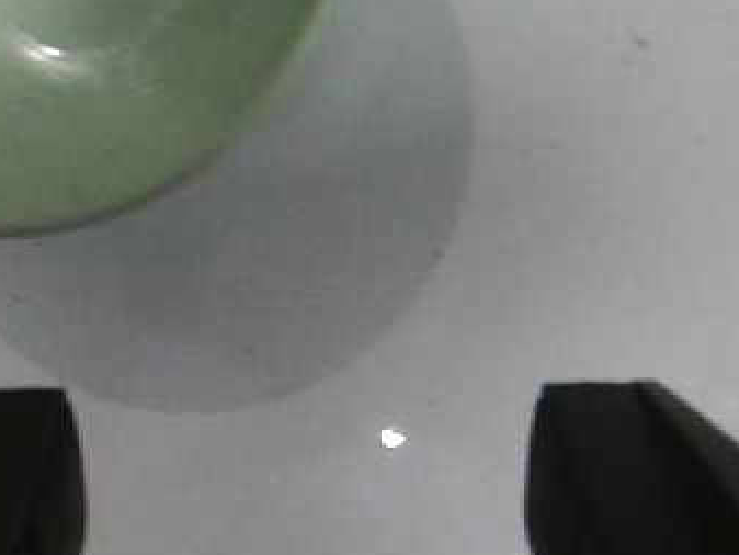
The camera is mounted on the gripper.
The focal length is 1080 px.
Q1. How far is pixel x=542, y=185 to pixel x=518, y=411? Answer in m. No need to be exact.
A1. approximately 0.05 metres

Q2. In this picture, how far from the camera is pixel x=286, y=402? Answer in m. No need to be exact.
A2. approximately 0.25 metres

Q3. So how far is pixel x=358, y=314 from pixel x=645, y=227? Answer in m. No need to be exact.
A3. approximately 0.07 metres

